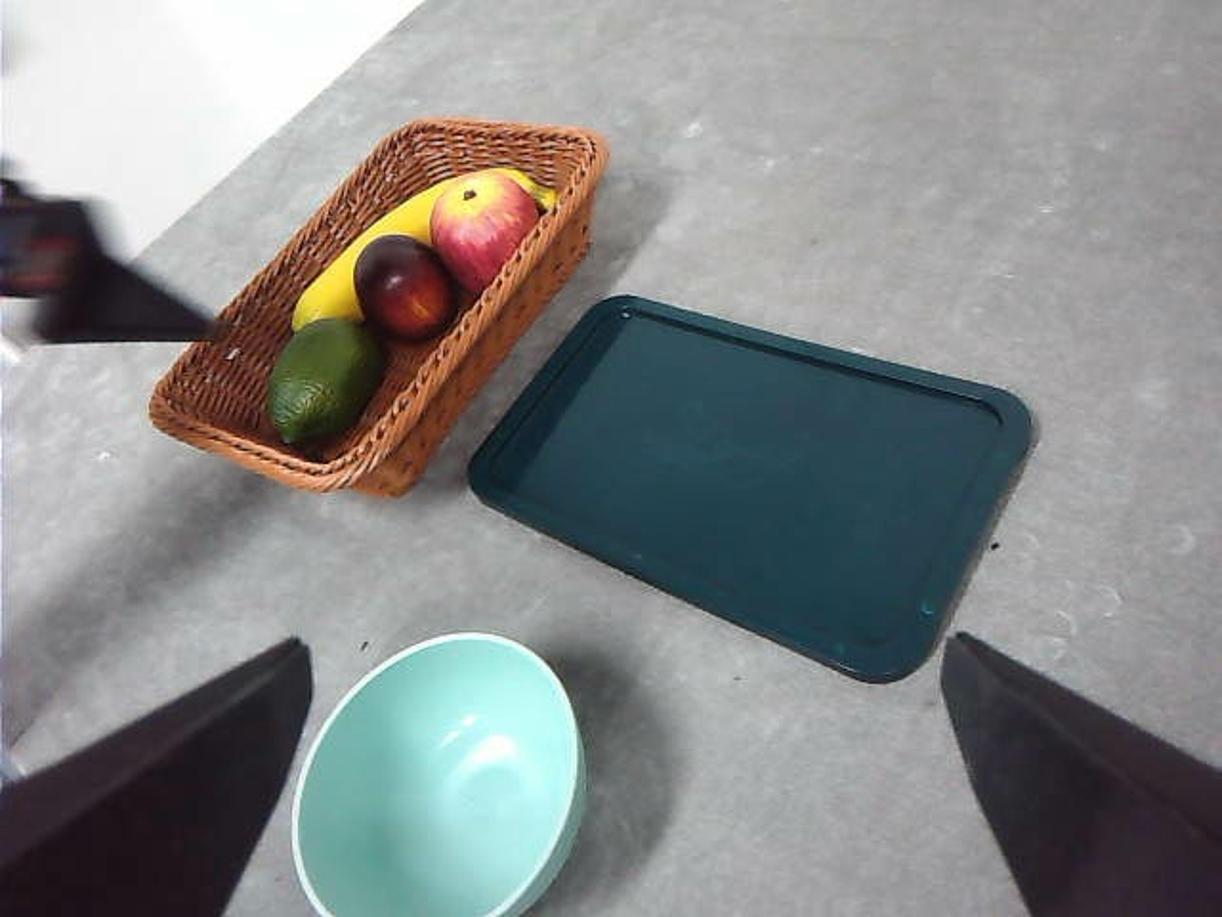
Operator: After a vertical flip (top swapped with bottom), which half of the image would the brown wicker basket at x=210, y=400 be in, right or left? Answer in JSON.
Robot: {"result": "left"}
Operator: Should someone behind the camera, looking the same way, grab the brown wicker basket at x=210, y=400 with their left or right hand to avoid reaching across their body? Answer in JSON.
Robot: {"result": "left"}
